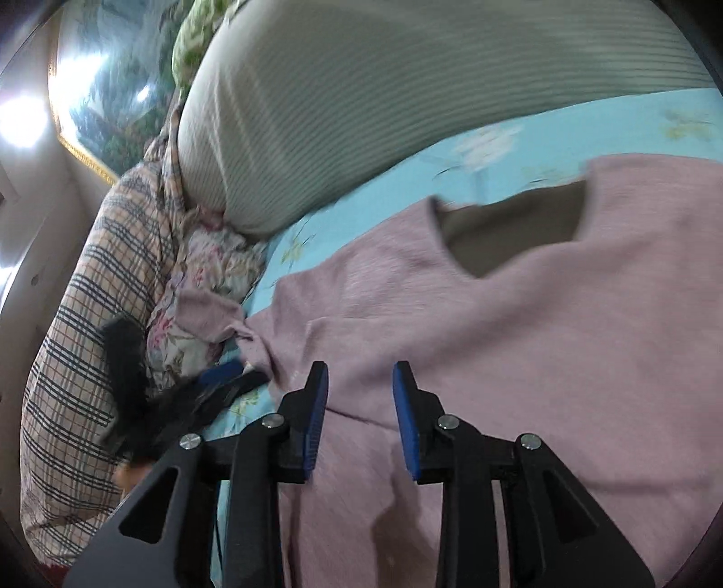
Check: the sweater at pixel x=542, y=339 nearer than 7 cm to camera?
No
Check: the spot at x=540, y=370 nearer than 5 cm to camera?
No
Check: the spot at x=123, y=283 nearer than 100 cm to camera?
Yes
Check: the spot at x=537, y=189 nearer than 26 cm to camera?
Yes
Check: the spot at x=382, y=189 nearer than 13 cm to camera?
No
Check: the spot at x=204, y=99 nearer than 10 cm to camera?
No
